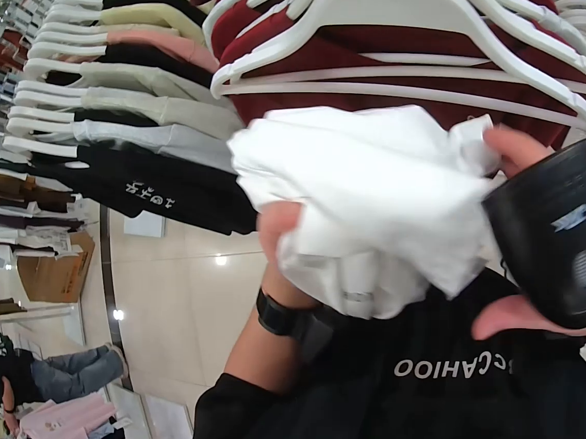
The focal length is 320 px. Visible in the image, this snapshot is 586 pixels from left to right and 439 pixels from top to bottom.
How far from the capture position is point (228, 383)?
0.34 metres

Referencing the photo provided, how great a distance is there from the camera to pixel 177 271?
1.69m

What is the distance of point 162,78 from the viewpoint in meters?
0.37

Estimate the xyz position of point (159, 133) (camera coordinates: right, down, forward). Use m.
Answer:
(-0.161, -0.098, 0.344)

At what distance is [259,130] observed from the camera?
0.714ft

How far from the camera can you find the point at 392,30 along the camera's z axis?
194 mm

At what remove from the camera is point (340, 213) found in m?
0.19

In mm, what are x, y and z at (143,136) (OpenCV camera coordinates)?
(-177, -93, 331)

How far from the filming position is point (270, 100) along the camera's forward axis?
361mm

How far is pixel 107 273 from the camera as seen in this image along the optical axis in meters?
1.92

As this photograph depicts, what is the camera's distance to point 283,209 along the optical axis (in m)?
0.22

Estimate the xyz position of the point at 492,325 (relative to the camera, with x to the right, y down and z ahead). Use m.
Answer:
(0.111, 0.062, 0.147)
